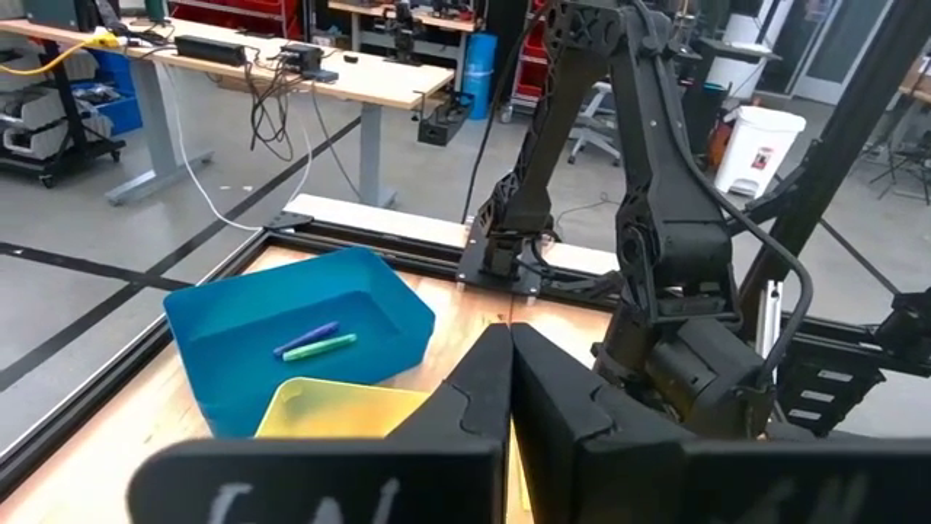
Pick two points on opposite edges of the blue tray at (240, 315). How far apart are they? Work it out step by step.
Actual span ≈ 26.8 cm
Edge pixels: (186, 373), (413, 294)
Apparent span = sqrt((413 - 186)^2 + (373 - 294)^2) = 240 px
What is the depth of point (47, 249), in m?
2.069
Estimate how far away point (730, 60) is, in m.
3.584
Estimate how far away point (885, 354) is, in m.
0.685
